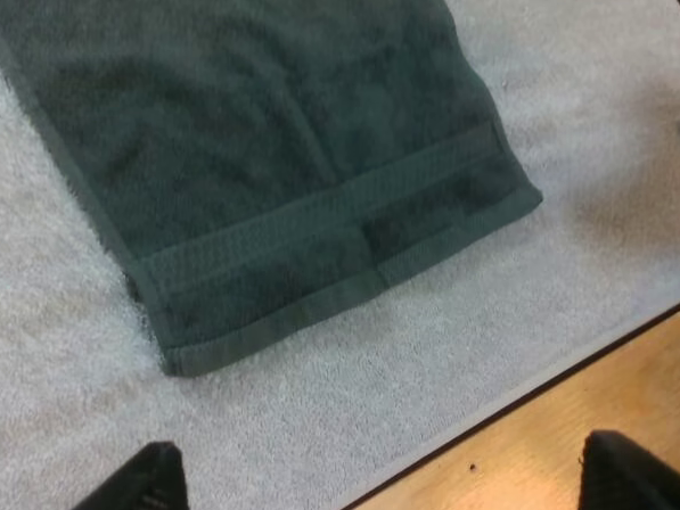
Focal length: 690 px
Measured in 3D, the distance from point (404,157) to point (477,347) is 0.129 metres.
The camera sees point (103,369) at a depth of 0.338 metres.
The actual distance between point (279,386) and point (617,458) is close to 0.298 metres.
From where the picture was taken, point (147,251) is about 0.359 metres away.
